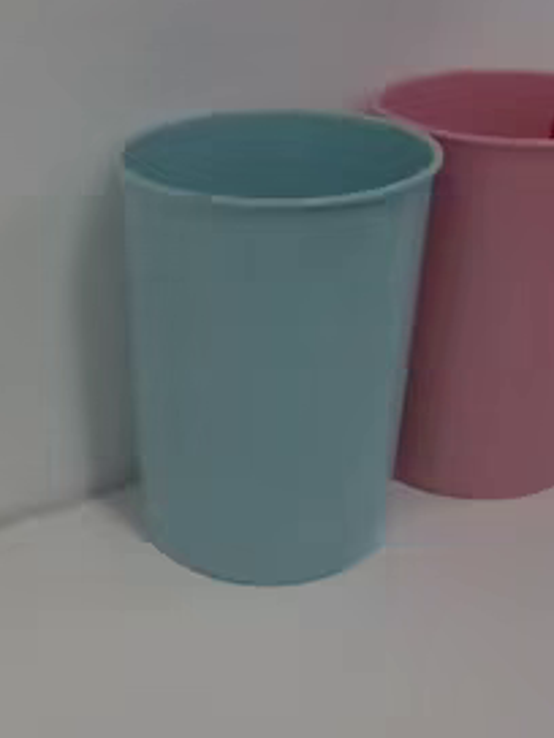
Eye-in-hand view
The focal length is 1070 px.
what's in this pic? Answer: A teal round bin with a pink one partly behind it on the right, both on a pale surface by a pale wall.
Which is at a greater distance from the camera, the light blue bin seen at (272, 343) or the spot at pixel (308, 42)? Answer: The spot at pixel (308, 42).
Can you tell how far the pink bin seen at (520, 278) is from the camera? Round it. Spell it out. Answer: Sixty-two centimetres.
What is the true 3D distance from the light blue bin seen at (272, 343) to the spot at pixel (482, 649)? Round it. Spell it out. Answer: Nineteen centimetres.
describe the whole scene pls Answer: Two round, open-topped bins stand on a pale grey surface against a plain, light wall. The teal one is in front near the middle, and the pink one is behind it to the right, cut off by the frame edge. The image is dim and a bit blurry.
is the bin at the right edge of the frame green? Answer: No, the bin at the right edge is pink.
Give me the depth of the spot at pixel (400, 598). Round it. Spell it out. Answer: Fifty-eight centimetres.
